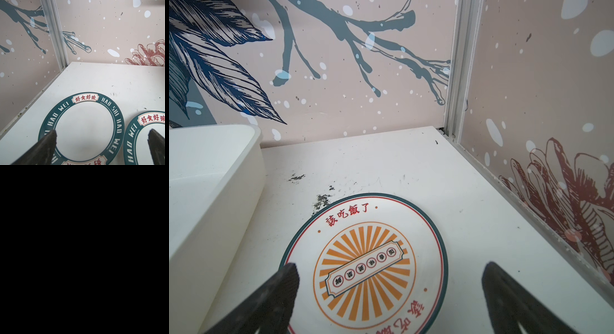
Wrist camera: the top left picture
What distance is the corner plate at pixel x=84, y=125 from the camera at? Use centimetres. 22.0
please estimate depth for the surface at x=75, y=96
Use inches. 11.2
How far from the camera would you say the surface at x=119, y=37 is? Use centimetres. 39.9
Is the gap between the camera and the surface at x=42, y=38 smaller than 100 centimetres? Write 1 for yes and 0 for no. 1
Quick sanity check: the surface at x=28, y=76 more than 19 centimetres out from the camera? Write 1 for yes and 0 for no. 1
